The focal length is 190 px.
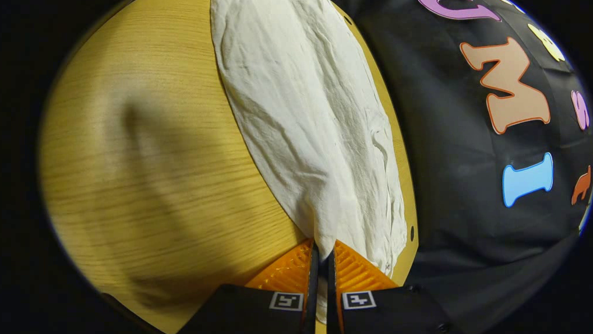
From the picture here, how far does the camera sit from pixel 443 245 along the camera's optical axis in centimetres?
51.3

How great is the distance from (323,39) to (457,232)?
78.7 centimetres

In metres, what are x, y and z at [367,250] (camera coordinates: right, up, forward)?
(0.081, -0.113, 0.189)

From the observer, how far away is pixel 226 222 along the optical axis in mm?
99

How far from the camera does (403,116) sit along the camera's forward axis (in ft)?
1.92

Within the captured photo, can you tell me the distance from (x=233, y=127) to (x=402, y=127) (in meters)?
0.66

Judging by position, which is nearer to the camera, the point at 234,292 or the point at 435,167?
the point at 234,292

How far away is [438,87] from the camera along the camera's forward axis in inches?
18.61

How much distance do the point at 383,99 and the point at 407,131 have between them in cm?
19.0

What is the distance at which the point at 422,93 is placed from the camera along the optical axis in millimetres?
512

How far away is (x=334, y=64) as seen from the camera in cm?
19.1

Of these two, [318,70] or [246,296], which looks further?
[318,70]

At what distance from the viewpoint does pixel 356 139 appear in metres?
0.19

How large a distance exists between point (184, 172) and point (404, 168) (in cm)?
57.0

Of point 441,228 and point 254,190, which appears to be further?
point 441,228

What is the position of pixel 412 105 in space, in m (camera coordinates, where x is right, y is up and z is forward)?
(0.414, 0.253, 0.545)

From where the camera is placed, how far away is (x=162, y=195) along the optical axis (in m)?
0.07

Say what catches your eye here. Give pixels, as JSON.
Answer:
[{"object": "desk", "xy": [138, 141]}]
